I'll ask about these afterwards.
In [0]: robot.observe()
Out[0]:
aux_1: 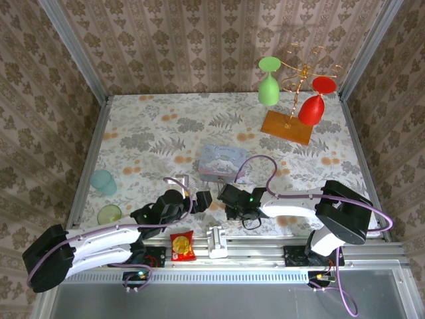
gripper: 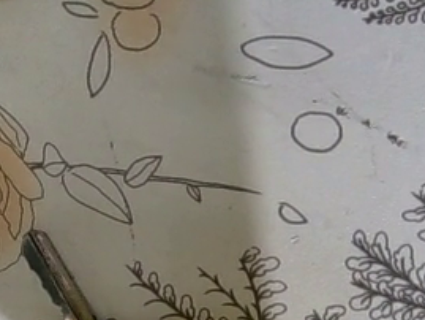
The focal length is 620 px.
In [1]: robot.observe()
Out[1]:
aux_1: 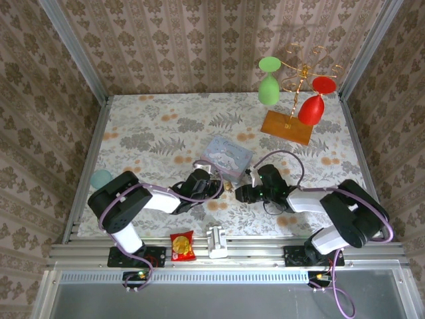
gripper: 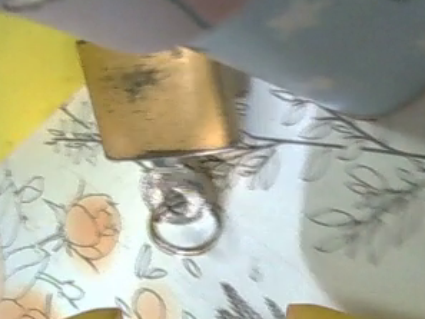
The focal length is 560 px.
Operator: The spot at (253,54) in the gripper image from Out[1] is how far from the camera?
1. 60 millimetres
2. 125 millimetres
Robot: 1.
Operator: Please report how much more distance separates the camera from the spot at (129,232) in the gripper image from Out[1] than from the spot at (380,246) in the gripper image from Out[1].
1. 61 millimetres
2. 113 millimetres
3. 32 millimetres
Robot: 3.
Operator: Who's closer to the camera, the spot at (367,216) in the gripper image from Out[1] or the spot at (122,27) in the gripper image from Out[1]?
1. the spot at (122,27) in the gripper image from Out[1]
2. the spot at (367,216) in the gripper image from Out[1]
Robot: 1.
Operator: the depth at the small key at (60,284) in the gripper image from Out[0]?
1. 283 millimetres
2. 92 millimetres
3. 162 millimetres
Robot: 2.
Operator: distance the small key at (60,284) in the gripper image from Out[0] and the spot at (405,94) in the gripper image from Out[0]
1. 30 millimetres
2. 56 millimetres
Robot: 2.
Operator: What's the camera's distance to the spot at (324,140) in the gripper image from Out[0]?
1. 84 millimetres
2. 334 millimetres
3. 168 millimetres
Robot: 1.
